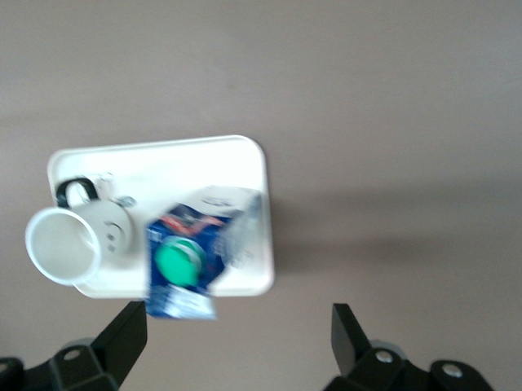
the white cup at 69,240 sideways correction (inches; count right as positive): -9.8
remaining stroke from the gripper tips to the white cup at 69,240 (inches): 10.3
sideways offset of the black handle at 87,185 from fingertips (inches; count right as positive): -9.1
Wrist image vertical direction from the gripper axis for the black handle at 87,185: up
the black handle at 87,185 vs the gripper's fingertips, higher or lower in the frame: higher
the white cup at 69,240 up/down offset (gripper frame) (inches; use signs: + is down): 1.2
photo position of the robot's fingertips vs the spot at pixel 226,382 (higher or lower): higher
